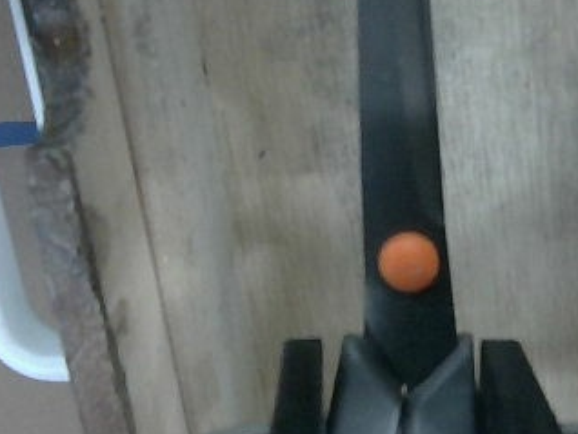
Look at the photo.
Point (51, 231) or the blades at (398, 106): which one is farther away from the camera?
Point (51, 231) is farther.

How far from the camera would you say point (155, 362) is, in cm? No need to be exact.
That's 18 centimeters.

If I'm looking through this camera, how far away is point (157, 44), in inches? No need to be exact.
Maybe 7 inches.

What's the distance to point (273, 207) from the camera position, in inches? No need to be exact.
I'd estimate 9 inches.

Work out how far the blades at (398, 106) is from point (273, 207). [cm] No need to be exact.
Close to 9 centimeters.

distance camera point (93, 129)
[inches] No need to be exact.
The depth is 7 inches.

